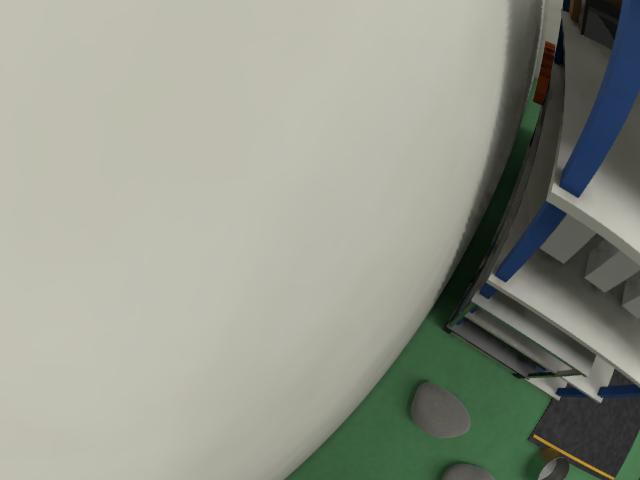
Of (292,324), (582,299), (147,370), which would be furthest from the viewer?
(582,299)

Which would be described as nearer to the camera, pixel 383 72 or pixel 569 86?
pixel 383 72

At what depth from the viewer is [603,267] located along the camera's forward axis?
52.2cm

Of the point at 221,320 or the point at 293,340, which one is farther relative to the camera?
the point at 293,340

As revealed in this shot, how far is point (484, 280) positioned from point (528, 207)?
1.205ft

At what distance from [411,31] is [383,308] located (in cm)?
30.2

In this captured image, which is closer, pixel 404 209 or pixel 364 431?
pixel 404 209

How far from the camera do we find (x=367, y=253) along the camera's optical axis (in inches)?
7.22

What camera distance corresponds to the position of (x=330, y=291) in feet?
0.55

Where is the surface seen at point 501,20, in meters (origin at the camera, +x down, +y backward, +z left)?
(-0.285, -0.204, -0.236)

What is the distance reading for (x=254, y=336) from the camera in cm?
12.3

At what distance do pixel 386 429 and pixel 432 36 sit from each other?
2010mm

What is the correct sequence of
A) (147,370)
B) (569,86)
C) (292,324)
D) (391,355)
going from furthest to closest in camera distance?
(391,355), (569,86), (292,324), (147,370)

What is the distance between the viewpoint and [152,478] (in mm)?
110

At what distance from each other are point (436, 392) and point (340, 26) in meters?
1.80

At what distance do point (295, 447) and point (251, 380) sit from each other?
57.1 cm

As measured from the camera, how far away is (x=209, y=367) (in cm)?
10.7

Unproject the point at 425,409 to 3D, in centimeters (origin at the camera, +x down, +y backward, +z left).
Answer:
(103.2, -131.1, -64.2)

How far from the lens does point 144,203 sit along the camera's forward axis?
0.180ft

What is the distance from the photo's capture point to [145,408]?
83 millimetres

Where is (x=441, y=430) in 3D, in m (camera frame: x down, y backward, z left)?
(1.169, -1.228, -0.746)

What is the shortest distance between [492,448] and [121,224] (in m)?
2.20

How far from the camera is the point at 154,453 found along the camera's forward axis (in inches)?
3.97
